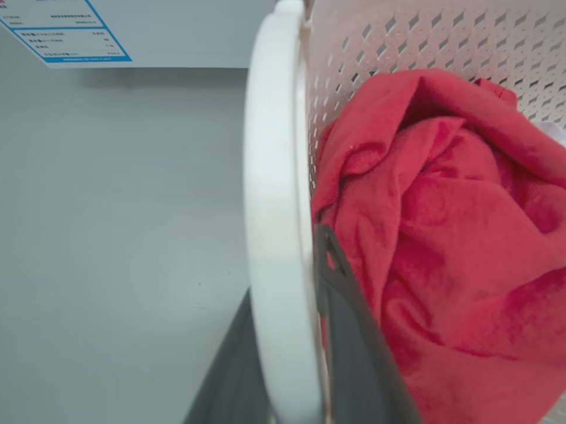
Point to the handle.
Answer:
(270, 205)

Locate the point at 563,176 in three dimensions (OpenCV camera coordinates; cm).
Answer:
(11.9, -1.6, 11.2)

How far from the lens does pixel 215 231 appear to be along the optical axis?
0.722 ft

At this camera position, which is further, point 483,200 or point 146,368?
point 146,368

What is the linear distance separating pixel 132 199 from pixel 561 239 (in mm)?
256

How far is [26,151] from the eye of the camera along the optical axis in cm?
22.3

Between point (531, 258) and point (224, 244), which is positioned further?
point (224, 244)

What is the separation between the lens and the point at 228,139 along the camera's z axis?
23.7 cm

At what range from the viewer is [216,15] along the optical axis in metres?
0.203

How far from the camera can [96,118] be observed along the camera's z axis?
23.4cm

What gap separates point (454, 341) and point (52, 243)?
25.5 cm

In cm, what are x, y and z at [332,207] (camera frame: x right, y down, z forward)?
(2.1, -0.2, 12.0)

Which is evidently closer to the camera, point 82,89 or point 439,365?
point 439,365

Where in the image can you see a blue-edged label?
[52, 29]

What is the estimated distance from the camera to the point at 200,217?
0.224 m

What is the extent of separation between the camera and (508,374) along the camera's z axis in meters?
0.094

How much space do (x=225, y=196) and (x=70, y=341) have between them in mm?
147

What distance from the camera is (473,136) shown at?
0.372ft

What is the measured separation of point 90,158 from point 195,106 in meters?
0.089
